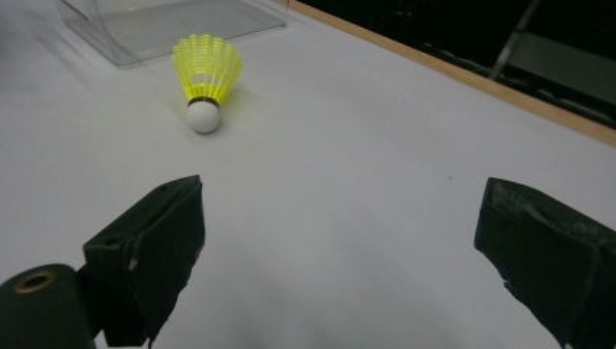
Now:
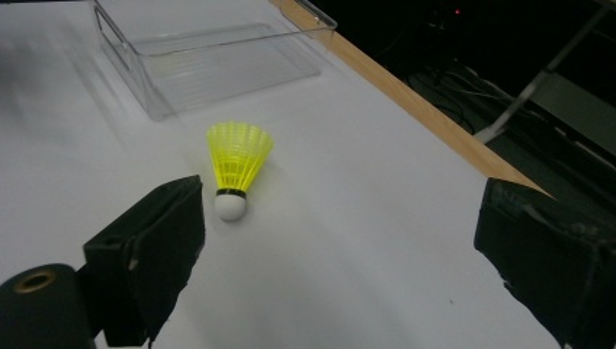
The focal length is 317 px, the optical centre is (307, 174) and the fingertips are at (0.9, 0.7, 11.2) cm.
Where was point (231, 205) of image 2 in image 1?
[204, 111]
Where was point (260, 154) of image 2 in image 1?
[228, 66]
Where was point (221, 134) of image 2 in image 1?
[184, 49]
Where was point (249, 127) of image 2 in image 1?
[212, 38]
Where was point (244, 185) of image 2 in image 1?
[216, 95]
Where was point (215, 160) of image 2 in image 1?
[183, 77]
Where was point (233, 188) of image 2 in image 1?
[203, 96]
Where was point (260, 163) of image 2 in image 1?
[230, 77]
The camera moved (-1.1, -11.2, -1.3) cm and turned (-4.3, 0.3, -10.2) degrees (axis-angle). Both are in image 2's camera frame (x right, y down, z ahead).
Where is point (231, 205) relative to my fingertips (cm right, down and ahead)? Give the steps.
In image 1: (204, 111)
Lens distortion: small
Without the rotation = (204, 111) rotated by (4.3, -0.3, 10.2) degrees = (215, 68)
Parallax in y = 68 − 205 = -137 px
Pixels from centre = 68 − 174 = -106 px
Depth = (focal length × move down − pixels from centre × move ahead) ÷ parallax = (317 × (-11.2) − (-106) × (-1.3)) ÷ (-137) = (-3550.4 − 137.8) ÷ (-137) = -3688.2 ÷ (-137) = 26.9 cm
Right of the camera = (x − centre x) × depth ÷ focal length = (231 − 307) × 26.9 ÷ 317 = -6.4 cm
Down from the camera = (y − centre y) × depth ÷ focal length = (205 − 174) × 26.9 ÷ 317 = 2.6 cm
From the fingertips = (right, down, depth) − fingertips = (-6.4, 2.6, 26.9) − (0.9, 0.7, 11.2) = (-7.3, 1.9, 15.7) cm
If I closed now, would that point be between the fingertips? no
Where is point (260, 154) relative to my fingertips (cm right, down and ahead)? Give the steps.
In image 1: (228, 66)
Lens distortion: small
Without the rotation = (228, 66) rotated by (4.3, -0.3, 10.2) degrees = (247, 26)
Parallax in y = 26 − 154 = -128 px
Pixels from centre = 26 − 174 = -148 px
Depth = (focal length × move down − pixels from centre × move ahead) ÷ parallax = (317 × (-11.2) − (-148) × (-1.3)) ÷ (-128) = (-3550.4 − 192.4) ÷ (-128) = -3742.8 ÷ (-128) = 29.2 cm
Right of the camera = (x − centre x) × depth ÷ focal length = (260 − 307) × 29.2 ÷ 317 = -4.3 cm
Down from the camera = (y − centre y) × depth ÷ focal length = (154 − 174) × 29.2 ÷ 317 = -1.8 cm
From the fingertips = (right, down, depth) − fingertips = (-4.3, -1.8, 29.2) − (0.9, 0.7, 11.2) = (-5.2, -2.5, 18.0) cm
If I closed now, would that point be between the fingertips? no
